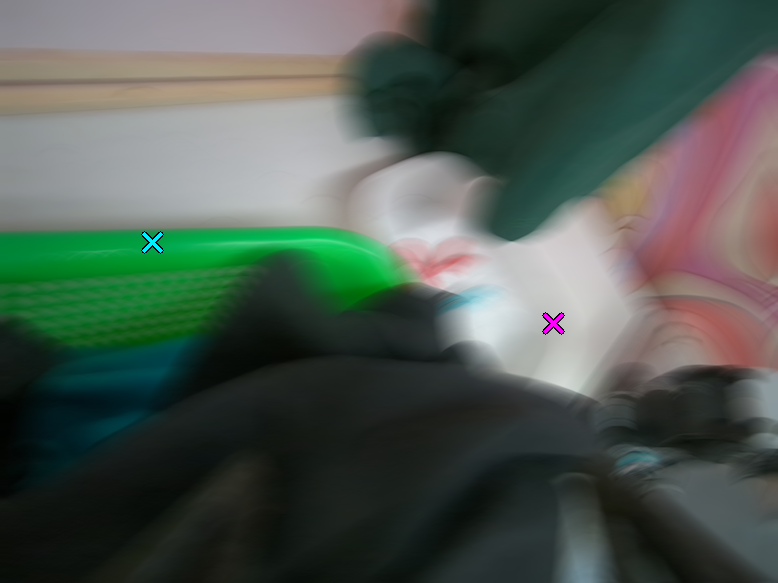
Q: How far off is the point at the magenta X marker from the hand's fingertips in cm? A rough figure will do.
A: about 32 cm
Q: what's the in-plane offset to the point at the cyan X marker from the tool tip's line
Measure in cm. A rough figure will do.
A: 14 cm left / 3 cm up
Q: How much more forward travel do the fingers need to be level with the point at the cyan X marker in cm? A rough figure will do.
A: about 10 cm
